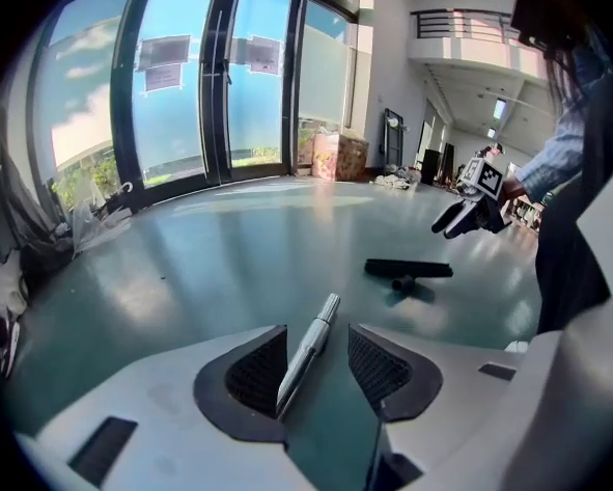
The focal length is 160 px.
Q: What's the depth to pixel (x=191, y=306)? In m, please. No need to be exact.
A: ~0.34 m
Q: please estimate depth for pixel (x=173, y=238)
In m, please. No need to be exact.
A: ~0.62 m
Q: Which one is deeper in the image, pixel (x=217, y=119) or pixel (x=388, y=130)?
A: pixel (x=388, y=130)
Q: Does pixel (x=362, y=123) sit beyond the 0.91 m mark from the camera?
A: yes
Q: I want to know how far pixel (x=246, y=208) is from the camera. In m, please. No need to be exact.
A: ~0.91 m
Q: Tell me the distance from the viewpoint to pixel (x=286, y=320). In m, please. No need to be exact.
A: ~0.33 m
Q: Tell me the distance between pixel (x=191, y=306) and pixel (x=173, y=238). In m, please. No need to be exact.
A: ~0.47 m
